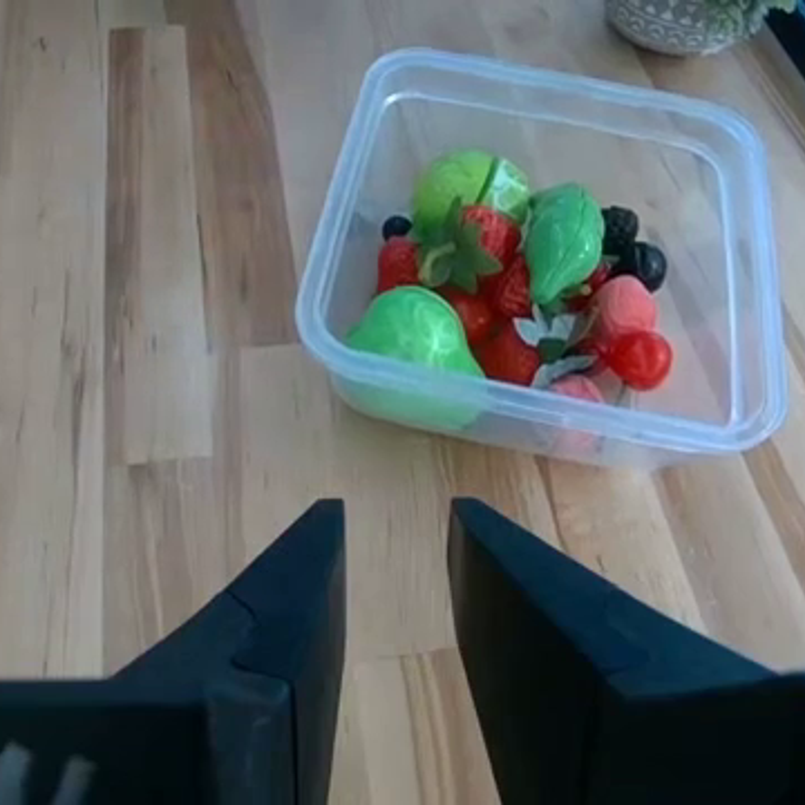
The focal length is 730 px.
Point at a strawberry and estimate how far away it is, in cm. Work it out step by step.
Position in the image: (475, 314)
Opposite edges: (458, 288), (486, 337)
Size in the image = sqrt((486 - 458)^2 + (337 - 288)^2) = 56 px
Physical size: about 2.4 cm
Distance = focal length * physical size / size in the image = 730 * 2.4 / 56 = 31.3 cm
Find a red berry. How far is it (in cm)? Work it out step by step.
Position in the image: (510, 361)
Opposite edges: (490, 340), (531, 381)
Size in the image = sqrt((531 - 490)^2 + (381 - 340)^2) = 58 px
Physical size: about 2.4 cm
Distance = focal length * physical size / size in the image = 730 * 2.4 / 58 = 30.2 cm
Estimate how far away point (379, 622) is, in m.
0.264
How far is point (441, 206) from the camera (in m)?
0.312
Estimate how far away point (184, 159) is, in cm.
36.1
